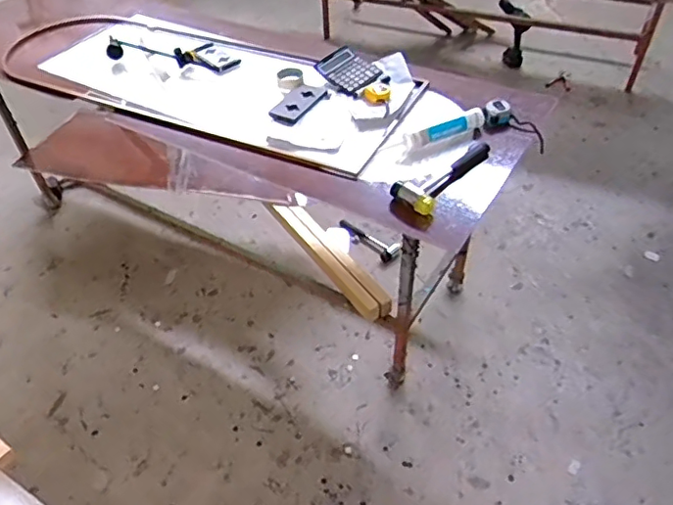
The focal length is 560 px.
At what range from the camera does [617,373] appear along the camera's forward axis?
188.0 cm

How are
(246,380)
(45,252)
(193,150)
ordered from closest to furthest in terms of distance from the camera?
(193,150)
(246,380)
(45,252)

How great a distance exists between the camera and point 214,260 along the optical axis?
227.5 centimetres

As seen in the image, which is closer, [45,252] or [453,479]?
[453,479]

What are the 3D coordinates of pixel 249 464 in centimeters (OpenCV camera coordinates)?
(-26.7, 64.4, 168.0)

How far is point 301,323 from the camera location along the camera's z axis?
2.046m

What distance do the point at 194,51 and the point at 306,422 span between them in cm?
128.7

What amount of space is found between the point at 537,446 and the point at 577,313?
56.3cm

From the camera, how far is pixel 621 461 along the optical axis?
164.7cm

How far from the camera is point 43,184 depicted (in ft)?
8.225

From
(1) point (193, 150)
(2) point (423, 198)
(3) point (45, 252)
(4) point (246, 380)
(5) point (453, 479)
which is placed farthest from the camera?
(3) point (45, 252)

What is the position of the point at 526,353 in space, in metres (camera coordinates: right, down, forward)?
(0.651, 0.349, 1.948)

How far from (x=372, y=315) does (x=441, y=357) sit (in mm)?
416

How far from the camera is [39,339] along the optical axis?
80.96 inches

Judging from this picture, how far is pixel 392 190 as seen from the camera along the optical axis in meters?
1.270

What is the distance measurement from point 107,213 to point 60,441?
1.118 m

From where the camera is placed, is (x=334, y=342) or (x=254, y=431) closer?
(x=254, y=431)

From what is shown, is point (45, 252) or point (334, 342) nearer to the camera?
point (334, 342)

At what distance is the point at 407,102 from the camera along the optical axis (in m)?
1.603

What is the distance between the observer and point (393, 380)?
1841 mm

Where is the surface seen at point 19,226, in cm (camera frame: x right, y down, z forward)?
(-142.2, -11.7, 243.0)

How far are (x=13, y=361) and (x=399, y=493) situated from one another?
1.456m

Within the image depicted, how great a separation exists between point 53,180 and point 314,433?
67.94 inches
